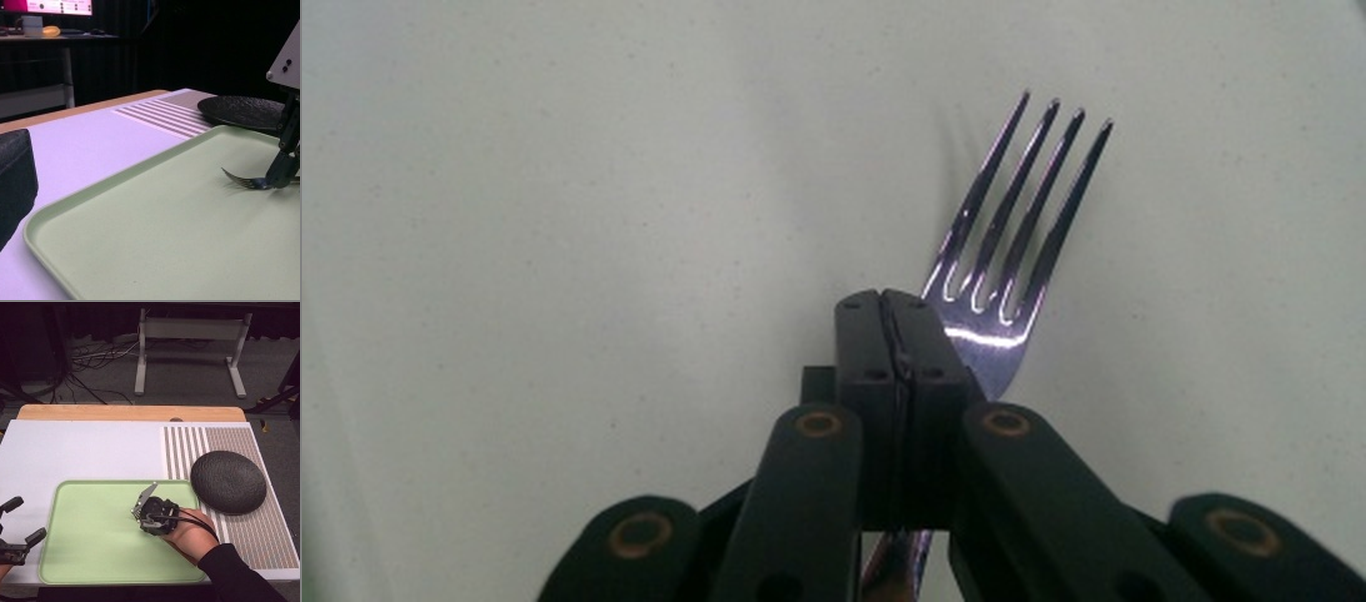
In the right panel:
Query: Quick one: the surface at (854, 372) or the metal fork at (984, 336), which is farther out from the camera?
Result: metal fork at (984, 336)
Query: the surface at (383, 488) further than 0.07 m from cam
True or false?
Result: true
